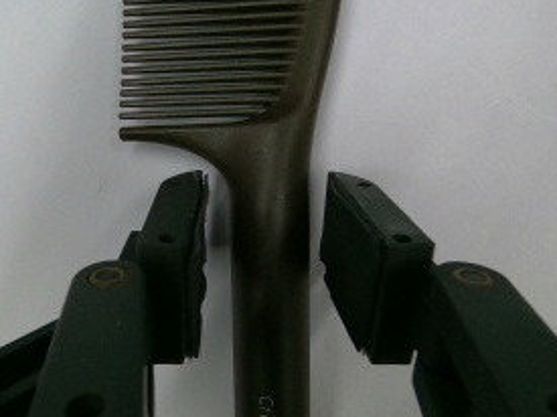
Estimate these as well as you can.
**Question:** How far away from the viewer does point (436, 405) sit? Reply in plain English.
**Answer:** Depth: 7 cm.

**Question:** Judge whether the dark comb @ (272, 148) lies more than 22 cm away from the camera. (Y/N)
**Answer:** N

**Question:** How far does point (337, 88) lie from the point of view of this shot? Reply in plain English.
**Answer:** 11 cm or so.

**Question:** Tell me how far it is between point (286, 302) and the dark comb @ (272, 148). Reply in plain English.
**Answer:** Around 3 cm, point to point.

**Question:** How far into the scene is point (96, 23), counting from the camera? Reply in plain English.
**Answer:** About 10 cm.

